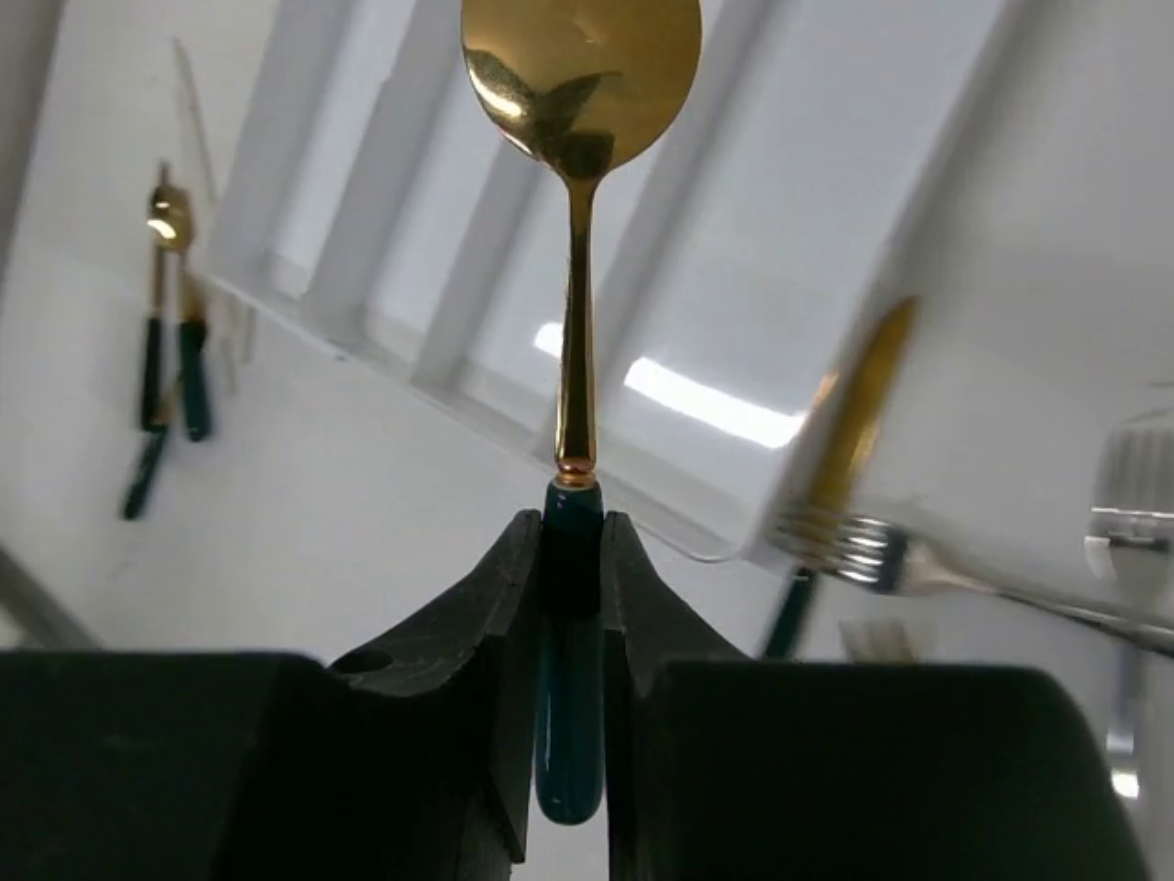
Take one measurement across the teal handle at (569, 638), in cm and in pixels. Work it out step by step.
Real span ≈ 5.9 cm
Edges: (569, 490), (569, 825)
Span in pixels = 825 − 490 = 335 px
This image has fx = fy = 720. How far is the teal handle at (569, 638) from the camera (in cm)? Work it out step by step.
Depth = focal length × real span ÷ span in pixels = 720 × 5.9 ÷ 335 = 12.7 cm
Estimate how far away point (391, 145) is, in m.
0.378
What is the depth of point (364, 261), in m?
0.396
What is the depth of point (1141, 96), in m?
0.247
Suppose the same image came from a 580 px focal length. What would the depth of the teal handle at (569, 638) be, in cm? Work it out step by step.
Depth = focal length × real span ÷ span in pixels = 580 × 5.9 ÷ 335 = 10.2 cm
